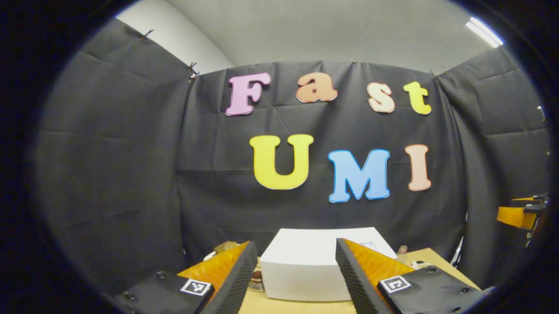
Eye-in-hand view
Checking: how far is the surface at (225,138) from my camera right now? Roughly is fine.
Approximately 100 centimeters
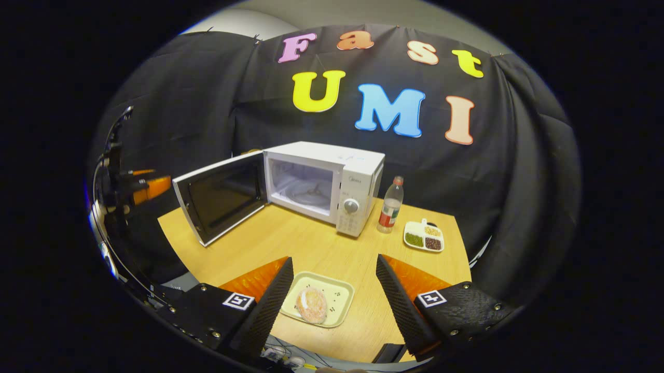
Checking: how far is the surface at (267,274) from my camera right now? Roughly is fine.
Approximately 10 centimeters
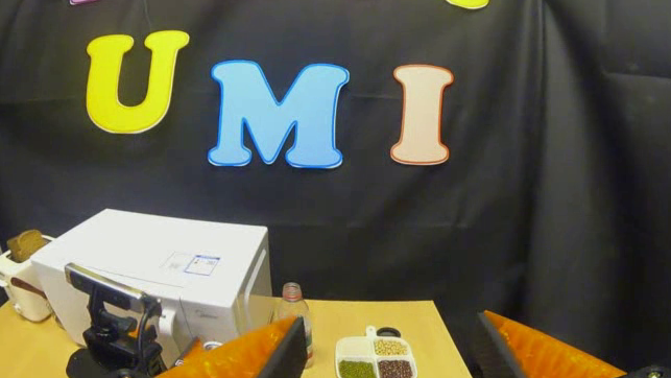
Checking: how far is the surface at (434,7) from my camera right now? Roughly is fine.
Approximately 76 centimeters
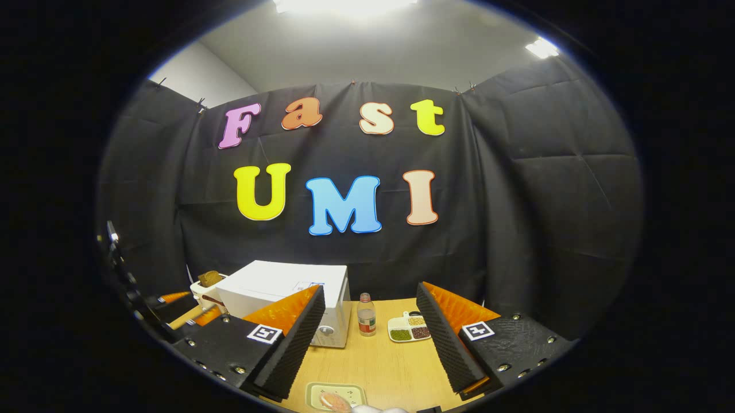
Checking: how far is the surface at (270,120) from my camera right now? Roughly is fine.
Approximately 78 centimeters
